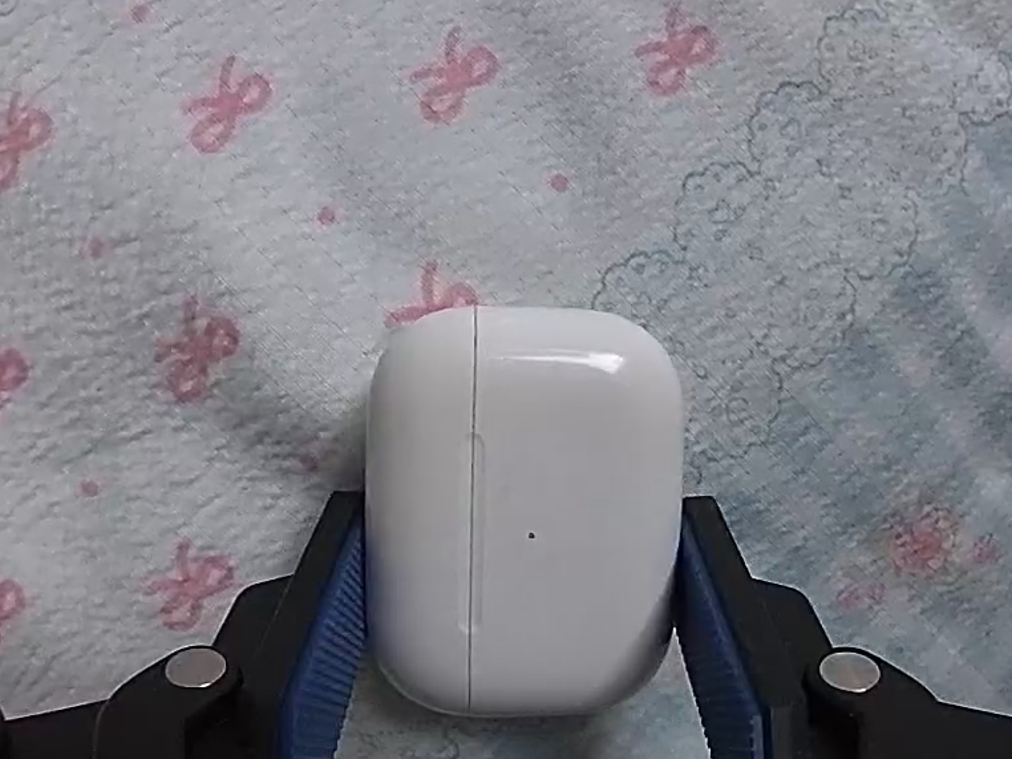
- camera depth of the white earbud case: 10.4 cm
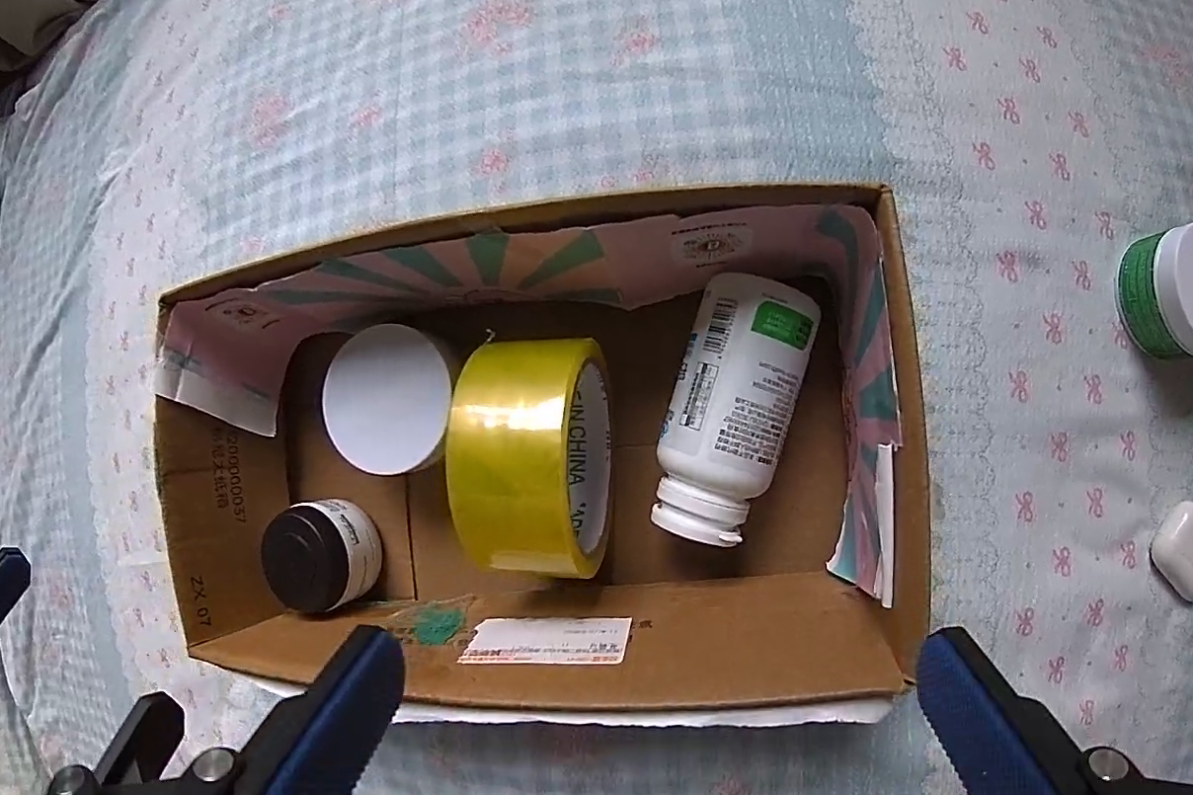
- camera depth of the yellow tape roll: 20.2 cm
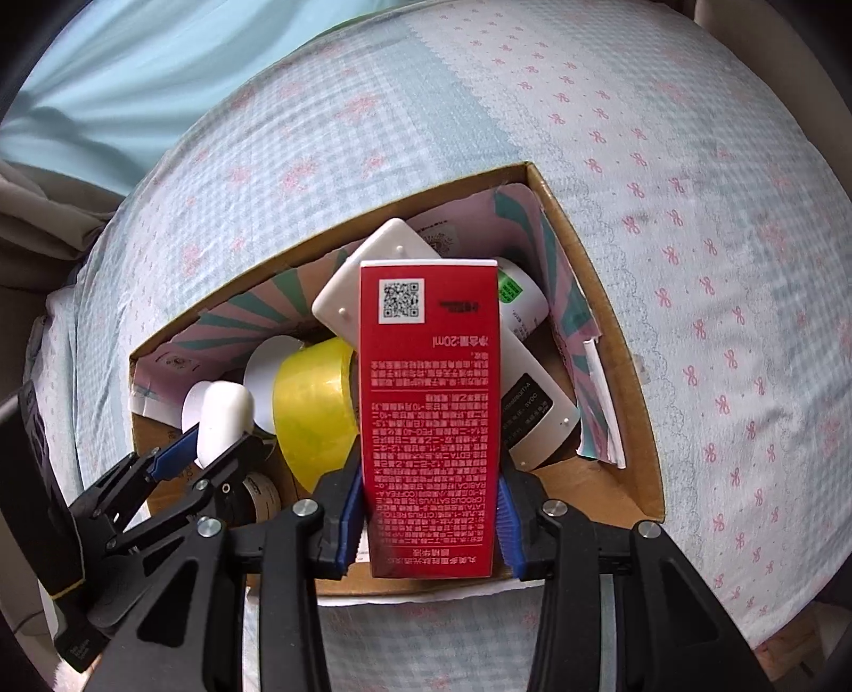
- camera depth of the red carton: 9.1 cm
